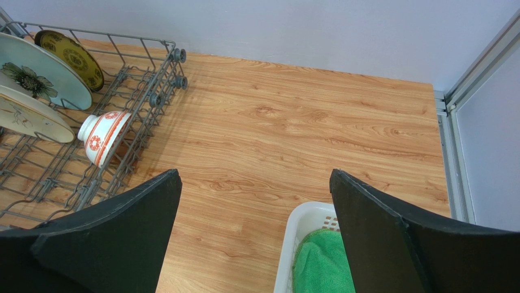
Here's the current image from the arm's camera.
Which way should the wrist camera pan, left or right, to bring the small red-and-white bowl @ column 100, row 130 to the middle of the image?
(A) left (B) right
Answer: A
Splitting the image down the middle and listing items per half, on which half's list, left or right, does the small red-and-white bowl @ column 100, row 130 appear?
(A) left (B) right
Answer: A
